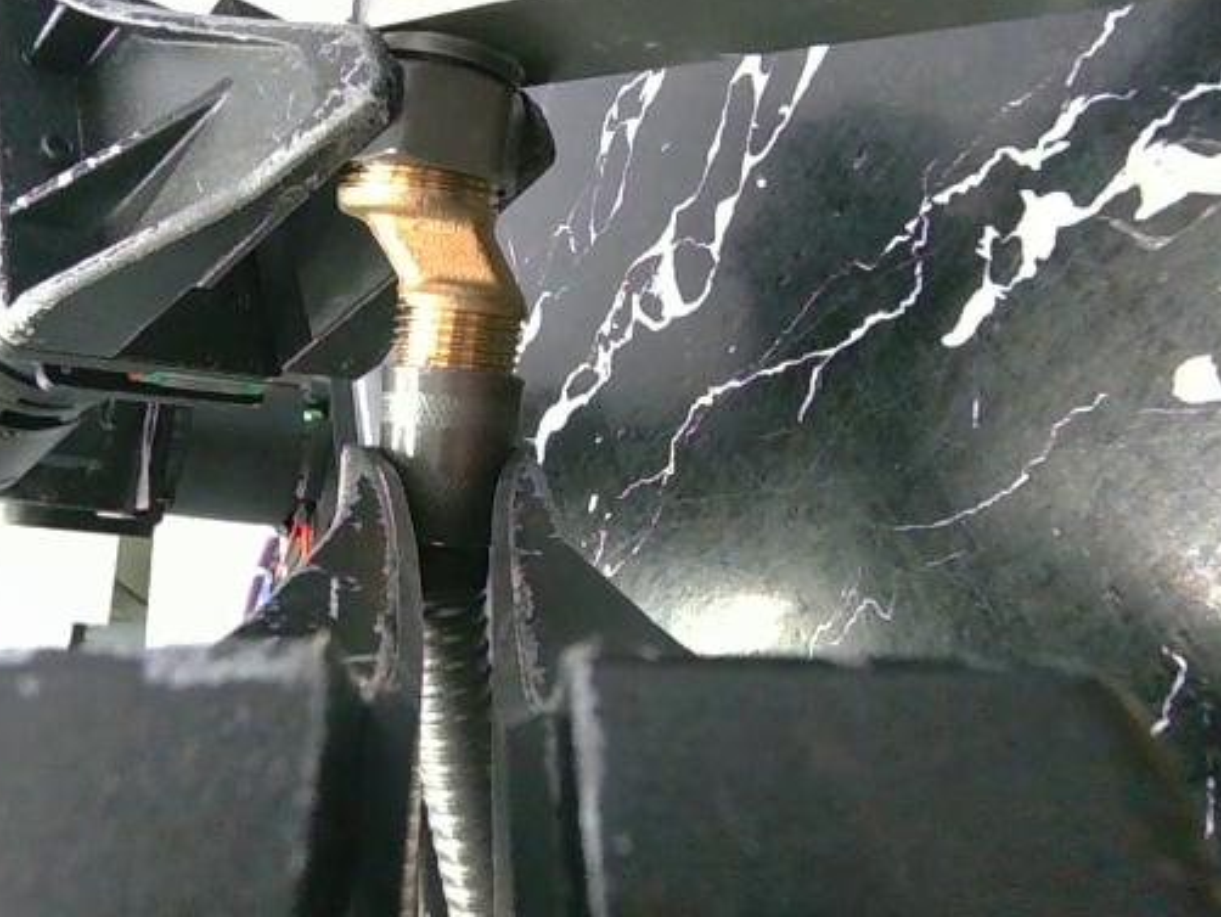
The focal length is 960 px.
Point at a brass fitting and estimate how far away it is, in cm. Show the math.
Location: (431, 217)
Edge pixels: (405, 162), (464, 367)
Apparent size = sqrt((464 - 405)^2 + (367 - 162)^2) = 213 px
Real size ≈ 3.1 cm
Distance = focal length * real size / apparent size = 960 * 3.1 / 213 = 14.0 cm
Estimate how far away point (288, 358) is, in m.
0.20
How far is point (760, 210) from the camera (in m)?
0.19
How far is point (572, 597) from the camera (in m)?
0.09
